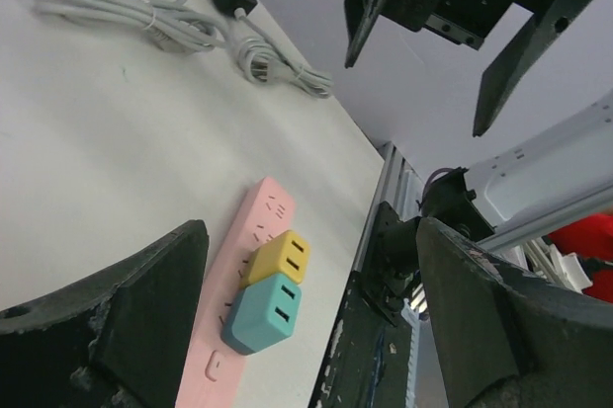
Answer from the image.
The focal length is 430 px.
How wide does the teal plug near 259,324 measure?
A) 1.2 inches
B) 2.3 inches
B) 2.3 inches
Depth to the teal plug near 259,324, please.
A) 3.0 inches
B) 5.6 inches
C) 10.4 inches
C) 10.4 inches
